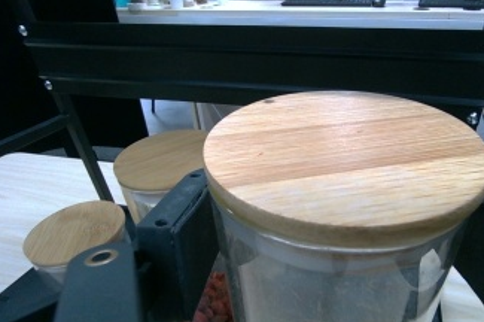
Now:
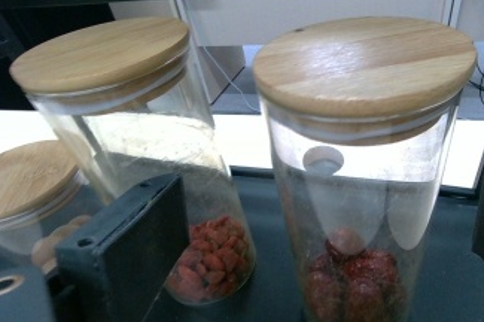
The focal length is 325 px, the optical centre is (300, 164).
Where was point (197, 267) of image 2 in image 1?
[206, 311]
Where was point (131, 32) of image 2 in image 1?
[188, 144]
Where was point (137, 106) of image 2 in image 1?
hidden
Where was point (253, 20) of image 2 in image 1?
hidden
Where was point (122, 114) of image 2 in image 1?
hidden
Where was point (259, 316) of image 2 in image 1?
out of view
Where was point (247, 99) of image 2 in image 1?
hidden
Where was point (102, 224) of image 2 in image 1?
on the gripper
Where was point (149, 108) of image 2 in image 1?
hidden
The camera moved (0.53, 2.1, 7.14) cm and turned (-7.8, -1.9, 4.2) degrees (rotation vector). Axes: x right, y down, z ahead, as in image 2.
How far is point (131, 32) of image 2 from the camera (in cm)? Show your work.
Same point in image 1: (188, 144)
Lens distortion: small
Without the rotation = (188, 144) rotated by (7.8, 1.9, -4.2) degrees = (195, 107)
Disparity in y = 107 - 32 = 75 px
Pixels from centre = 107 - 164 = -57 px
Depth = (focal length · move down - pixels from centre · move ahead) / disparity = (325 · 2.1 - (-57) · 7.14) / 75 = (682.5 - (-406.98)) / 75 = 1089.48 / 75 = 14.5 cm
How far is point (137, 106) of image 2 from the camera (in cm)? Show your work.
Same point in image 1: hidden, so can't triangulate
Depth by eye ≈ 12.3 cm
